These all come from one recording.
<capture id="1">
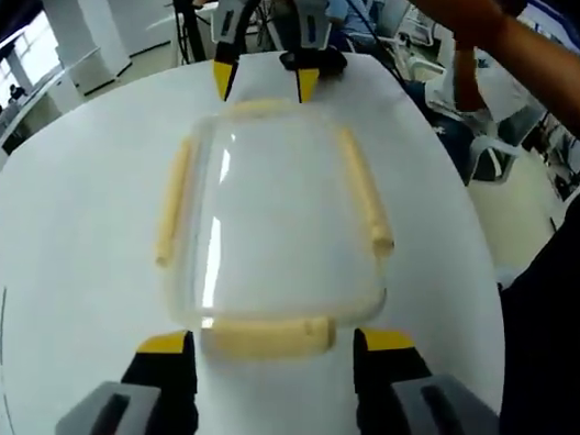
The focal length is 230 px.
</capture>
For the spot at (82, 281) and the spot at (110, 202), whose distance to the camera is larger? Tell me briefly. The spot at (110, 202) is more distant.
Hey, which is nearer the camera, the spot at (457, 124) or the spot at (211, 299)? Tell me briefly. The nearer one is the spot at (211, 299).
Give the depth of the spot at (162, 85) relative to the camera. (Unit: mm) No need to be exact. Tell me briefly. 304mm, roughly.
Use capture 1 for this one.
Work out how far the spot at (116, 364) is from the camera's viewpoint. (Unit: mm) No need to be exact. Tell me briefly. The depth is 106mm.
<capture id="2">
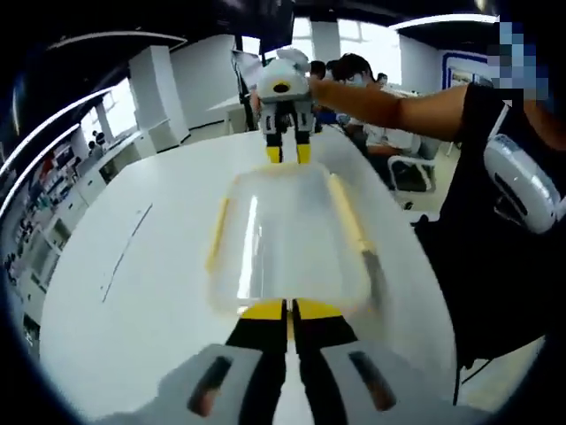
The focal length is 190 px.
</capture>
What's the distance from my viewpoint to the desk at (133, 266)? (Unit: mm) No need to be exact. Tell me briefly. 263mm.
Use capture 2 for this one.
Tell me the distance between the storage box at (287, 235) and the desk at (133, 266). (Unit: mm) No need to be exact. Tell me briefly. Estimated: 316mm.
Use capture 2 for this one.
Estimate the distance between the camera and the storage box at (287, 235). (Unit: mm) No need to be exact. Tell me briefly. 283mm or so.
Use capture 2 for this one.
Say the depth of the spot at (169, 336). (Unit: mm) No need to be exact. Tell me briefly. 171mm or so.
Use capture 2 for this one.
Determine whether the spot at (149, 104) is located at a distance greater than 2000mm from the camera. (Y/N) Y
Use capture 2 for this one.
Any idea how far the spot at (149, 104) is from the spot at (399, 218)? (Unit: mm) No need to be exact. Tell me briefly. 4596mm
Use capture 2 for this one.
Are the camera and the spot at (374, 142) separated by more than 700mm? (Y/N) Y
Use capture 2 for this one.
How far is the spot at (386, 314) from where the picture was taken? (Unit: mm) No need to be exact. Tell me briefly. Maybe 168mm.
